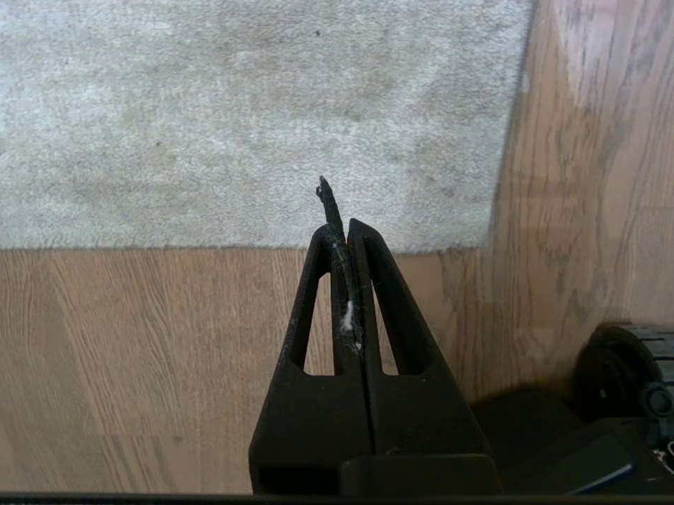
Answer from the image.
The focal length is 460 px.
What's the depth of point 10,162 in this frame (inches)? About 17 in.
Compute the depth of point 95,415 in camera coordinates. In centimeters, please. Looks like 57 cm.
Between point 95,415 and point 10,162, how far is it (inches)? approx 13 in
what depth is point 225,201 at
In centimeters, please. 45 cm.
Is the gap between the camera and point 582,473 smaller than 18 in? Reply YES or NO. YES
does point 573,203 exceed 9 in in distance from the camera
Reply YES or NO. YES
